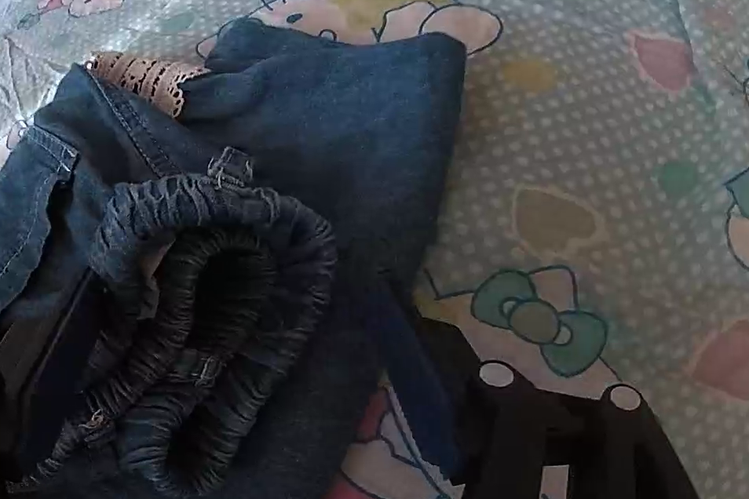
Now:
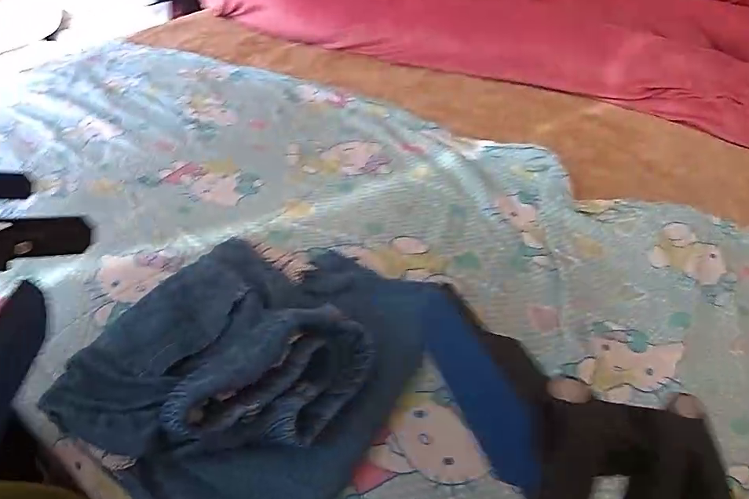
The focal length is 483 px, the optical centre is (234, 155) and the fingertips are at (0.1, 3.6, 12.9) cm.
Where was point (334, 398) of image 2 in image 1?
[253, 377]
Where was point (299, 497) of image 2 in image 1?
out of view
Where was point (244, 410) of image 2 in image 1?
[82, 430]
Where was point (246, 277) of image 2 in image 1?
[81, 133]
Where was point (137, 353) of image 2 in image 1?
out of view
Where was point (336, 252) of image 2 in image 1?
[257, 19]
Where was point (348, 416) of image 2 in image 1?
[288, 405]
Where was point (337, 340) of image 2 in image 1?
[244, 239]
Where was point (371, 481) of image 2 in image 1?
out of view
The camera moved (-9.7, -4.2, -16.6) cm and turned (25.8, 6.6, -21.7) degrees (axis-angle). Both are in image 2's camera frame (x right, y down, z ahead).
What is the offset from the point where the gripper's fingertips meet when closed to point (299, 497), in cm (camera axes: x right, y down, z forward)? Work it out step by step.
Same point in image 1: out of view, so can't triangulate
Depth ≈ 20.9 cm
Right of the camera ≈ 3.5 cm
Down from the camera ≈ 18.3 cm
From the fingertips = (right, down, depth) − fingertips = (3.5, 18.3, 20.9) − (0.1, 3.6, 12.9) = (3.4, 14.7, 8.0) cm
If I closed now, would that point be between the fingertips? no
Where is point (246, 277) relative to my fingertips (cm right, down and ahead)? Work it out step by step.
Same point in image 1: (81, 133)
Lens distortion: small
Without the rotation = (81, 133) rotated by (-25.8, -6.6, 21.7) degrees = (-16, 285)
Disparity in x = -16 − 246 = -262 px
Pixels from centre = -16 − 234 = -250 px
Depth = (focal length × move right − pixels from centre × move ahead) / disparity = (483 × (-9.7) − (-250) × (-16.6)) / (-262) = (-4685.1 − 4150) / (-262) = -8835.1 / (-262) = 33.7 cm
Right of the camera ≈ 0.8 cm
Down from the camera ≈ 8.7 cm
From the fingertips = (right, down, depth) − fingertips = (0.8, 8.7, 33.7) − (0.1, 3.6, 12.9) = (0.7, 5.1, 20.8) cm
If I closed now, would that point be between the fingertips? no
